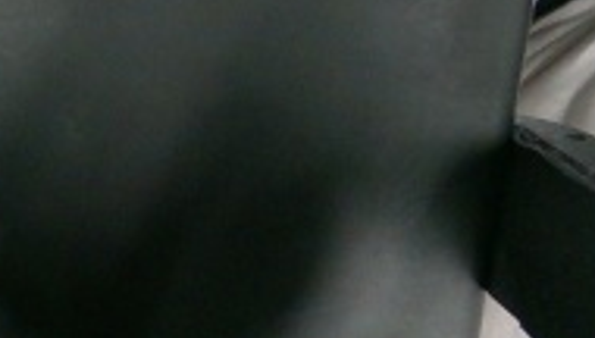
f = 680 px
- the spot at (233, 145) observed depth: 7.8 cm
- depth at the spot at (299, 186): 8.2 cm
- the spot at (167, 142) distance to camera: 7.6 cm
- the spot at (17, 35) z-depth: 6.9 cm
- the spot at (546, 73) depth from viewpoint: 30.6 cm
